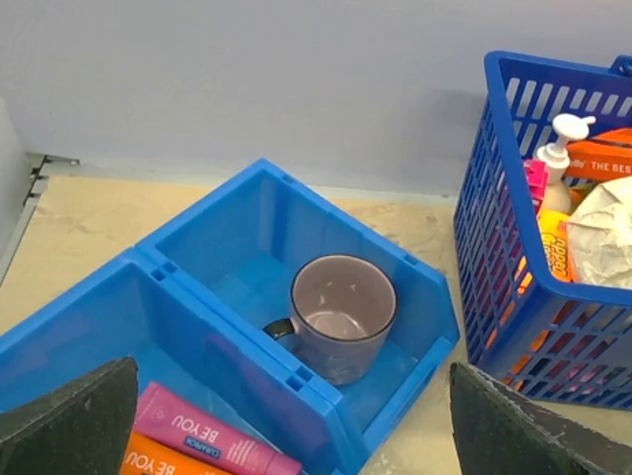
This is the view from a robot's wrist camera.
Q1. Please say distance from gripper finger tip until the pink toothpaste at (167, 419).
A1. About 31.7 centimeters

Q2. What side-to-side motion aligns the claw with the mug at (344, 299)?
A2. 3.1 centimeters to the right

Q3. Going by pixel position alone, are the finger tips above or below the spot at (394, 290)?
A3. Below

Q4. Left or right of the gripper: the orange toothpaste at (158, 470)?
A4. Left

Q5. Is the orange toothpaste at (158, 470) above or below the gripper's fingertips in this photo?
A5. Below

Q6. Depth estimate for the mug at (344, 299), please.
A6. About 49.5 centimeters

